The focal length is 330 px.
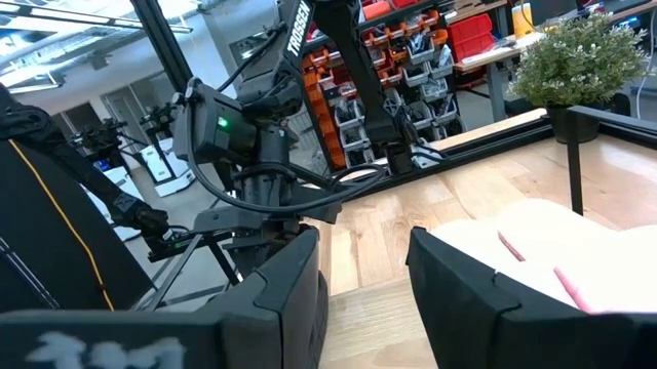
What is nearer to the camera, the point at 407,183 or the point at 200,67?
the point at 407,183

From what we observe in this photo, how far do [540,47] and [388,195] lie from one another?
37.2 centimetres

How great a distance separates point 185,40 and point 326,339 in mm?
4999

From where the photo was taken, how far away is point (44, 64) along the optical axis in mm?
3878

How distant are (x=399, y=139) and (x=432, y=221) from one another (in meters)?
0.207

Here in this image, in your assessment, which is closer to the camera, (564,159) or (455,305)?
(455,305)

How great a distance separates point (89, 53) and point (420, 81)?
4.043 meters

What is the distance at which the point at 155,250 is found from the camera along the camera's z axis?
78.3cm

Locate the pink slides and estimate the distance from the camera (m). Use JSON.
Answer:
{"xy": [575, 255], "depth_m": 0.257}

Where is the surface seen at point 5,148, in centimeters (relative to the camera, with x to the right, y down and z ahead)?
(-188.5, -22.4, 191.9)

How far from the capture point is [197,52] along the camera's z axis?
4.491 meters

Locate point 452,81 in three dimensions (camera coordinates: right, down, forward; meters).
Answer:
(0.811, -0.694, 2.185)

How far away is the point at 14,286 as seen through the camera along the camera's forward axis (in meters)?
1.713

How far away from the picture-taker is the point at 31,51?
3789 millimetres

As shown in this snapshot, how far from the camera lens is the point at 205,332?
1.37 inches

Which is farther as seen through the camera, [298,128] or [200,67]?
[200,67]

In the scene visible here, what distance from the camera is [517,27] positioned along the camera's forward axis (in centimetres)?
231.0

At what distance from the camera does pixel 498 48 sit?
82.70 inches
